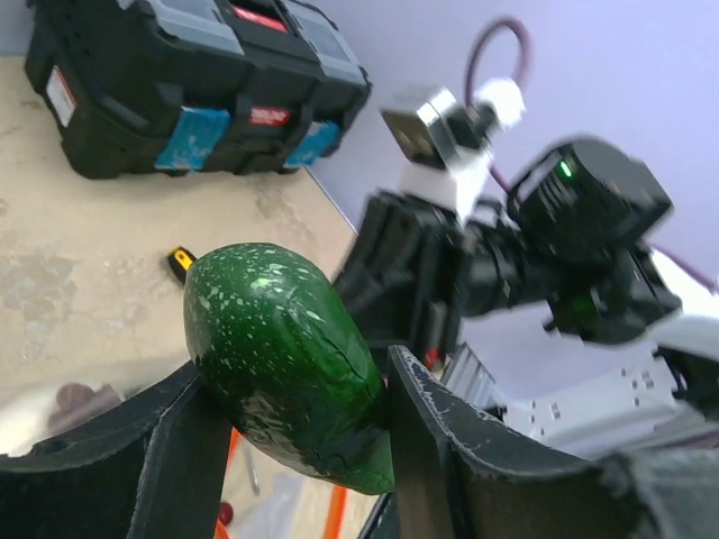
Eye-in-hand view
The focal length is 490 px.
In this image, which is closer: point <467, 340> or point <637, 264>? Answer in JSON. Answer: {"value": "point <637, 264>"}
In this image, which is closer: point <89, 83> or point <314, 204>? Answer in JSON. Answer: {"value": "point <89, 83>"}
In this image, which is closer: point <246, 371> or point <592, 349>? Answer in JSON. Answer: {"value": "point <246, 371>"}
